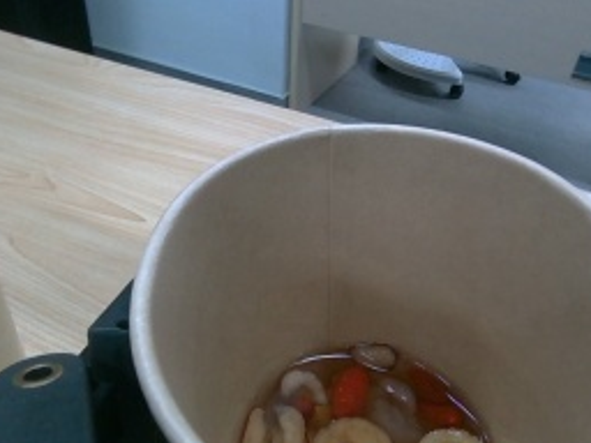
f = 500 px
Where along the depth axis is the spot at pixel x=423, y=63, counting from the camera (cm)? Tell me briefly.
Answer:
I'd say 184.3 centimeters.
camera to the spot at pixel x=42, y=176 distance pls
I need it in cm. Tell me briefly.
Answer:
35.1 centimeters.
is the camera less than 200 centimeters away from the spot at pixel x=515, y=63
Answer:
Yes
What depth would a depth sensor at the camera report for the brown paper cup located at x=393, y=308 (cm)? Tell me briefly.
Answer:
Depth: 12.8 centimeters.
